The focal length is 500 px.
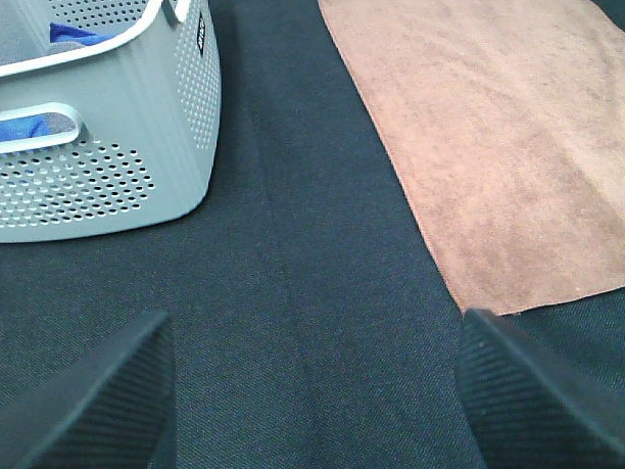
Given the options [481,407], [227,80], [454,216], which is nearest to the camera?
[481,407]

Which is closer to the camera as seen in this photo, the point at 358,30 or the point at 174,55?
the point at 174,55

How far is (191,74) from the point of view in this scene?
431 mm

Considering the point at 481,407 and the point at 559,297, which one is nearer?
the point at 481,407

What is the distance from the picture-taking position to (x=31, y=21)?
58.8 centimetres

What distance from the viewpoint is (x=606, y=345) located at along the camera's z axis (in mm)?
362

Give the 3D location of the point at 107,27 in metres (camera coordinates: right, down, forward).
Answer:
(-0.258, -0.261, 0.631)

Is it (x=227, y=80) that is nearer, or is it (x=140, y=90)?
(x=140, y=90)

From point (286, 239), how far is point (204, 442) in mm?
173

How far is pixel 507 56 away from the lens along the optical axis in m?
0.58

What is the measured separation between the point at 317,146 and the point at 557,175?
228 millimetres

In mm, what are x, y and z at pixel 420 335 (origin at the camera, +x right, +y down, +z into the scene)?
(80, 75, 378)

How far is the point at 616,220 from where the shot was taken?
426 millimetres

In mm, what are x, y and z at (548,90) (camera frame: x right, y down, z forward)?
(251, -153, 533)

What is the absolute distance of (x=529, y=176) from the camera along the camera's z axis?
465 mm

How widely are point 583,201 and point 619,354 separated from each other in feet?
0.46

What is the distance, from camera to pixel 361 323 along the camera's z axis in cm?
38.8

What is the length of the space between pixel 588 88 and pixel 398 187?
0.801 feet

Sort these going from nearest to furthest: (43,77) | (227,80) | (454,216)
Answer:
(43,77) → (454,216) → (227,80)

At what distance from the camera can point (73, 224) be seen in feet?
1.46

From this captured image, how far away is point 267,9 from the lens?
2.264ft

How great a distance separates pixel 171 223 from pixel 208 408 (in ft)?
0.59

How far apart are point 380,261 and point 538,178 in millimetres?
173
